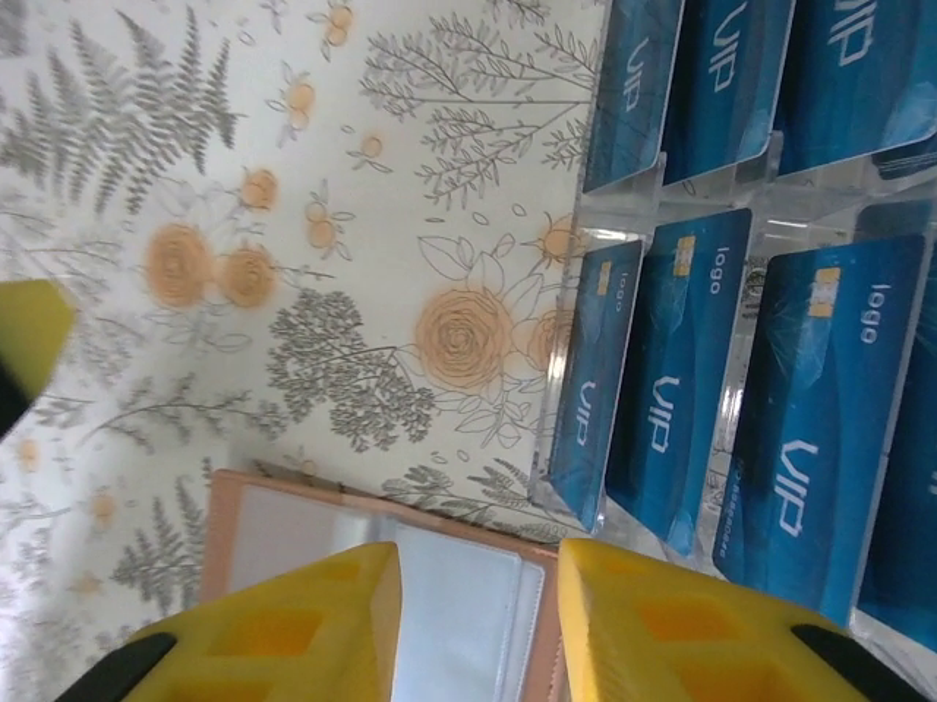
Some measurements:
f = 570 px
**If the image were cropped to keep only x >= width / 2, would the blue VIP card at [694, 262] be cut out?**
no

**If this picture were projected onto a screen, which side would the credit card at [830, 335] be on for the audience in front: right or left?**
right

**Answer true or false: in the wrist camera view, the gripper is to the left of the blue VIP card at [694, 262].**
true

